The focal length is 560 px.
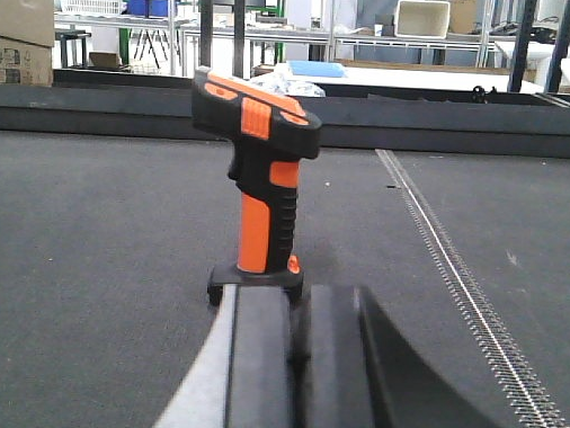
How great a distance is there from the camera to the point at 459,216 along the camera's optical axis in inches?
27.07

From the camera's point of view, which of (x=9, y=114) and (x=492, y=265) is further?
(x=9, y=114)

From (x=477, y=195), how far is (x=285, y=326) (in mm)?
721

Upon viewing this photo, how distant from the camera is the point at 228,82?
1.357ft

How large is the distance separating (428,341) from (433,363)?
0.03 meters

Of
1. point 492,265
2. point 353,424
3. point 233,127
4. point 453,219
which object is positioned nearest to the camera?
point 353,424

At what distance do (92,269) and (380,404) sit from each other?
0.46 metres

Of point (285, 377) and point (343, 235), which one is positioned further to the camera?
point (343, 235)

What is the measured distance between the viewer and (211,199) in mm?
688

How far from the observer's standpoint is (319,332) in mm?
99

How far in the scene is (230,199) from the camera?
2.272ft

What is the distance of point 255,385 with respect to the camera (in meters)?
0.09

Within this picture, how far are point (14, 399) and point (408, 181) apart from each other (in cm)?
59.8

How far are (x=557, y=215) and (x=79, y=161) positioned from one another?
654 millimetres

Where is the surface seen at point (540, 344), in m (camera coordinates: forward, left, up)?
(0.439, -0.197, -0.100)

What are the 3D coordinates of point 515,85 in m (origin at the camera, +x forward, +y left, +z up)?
(2.048, -0.857, 0.481)

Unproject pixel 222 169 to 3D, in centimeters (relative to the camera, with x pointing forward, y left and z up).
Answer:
(81.1, 9.1, 6.5)

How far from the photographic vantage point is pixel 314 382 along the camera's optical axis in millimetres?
87

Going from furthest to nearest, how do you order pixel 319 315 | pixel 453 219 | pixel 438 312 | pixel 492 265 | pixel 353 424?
pixel 453 219 > pixel 492 265 > pixel 438 312 > pixel 319 315 > pixel 353 424

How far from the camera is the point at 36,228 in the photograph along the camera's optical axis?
23.23 inches

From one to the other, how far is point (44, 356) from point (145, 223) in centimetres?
24.0

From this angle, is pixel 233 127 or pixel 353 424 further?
pixel 233 127

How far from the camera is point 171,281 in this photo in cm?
49.4
